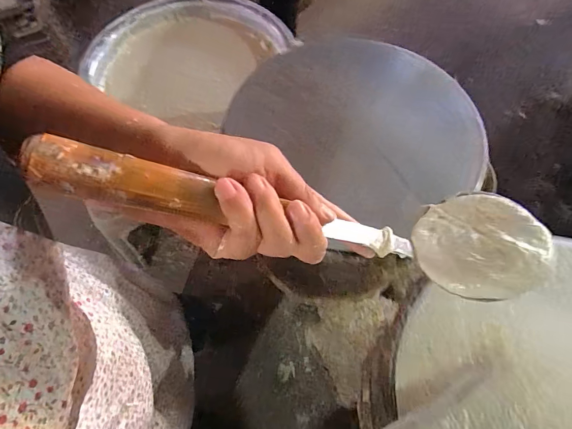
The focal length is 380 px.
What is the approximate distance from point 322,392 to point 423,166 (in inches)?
36.53

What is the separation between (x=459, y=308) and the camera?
0.453m

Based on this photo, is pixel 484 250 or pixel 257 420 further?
pixel 257 420

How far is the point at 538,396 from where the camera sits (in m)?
0.407

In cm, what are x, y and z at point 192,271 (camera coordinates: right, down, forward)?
(-35.5, 21.4, 142.0)

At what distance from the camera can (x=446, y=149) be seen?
561 millimetres

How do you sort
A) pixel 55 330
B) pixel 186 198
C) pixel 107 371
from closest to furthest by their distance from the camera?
pixel 186 198 → pixel 55 330 → pixel 107 371

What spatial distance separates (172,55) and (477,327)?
0.889 metres

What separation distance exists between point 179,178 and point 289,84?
1.458ft

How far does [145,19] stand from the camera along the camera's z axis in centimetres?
93.4

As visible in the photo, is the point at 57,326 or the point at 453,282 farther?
the point at 453,282

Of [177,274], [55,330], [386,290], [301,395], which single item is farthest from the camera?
[177,274]

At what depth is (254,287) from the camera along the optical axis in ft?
4.499

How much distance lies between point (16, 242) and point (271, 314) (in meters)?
1.174

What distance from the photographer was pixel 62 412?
0.784 feet

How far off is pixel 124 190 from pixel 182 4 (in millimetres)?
912

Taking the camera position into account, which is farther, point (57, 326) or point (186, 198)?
point (57, 326)

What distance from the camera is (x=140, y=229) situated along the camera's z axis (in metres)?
1.414

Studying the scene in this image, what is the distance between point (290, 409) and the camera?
4.020ft

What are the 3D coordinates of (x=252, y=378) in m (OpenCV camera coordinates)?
(-0.117, 0.566, 1.297)

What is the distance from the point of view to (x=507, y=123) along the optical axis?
1.648m

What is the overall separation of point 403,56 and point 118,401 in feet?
2.175

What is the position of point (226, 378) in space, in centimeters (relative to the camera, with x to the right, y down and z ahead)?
(-20.9, 57.4, 131.5)
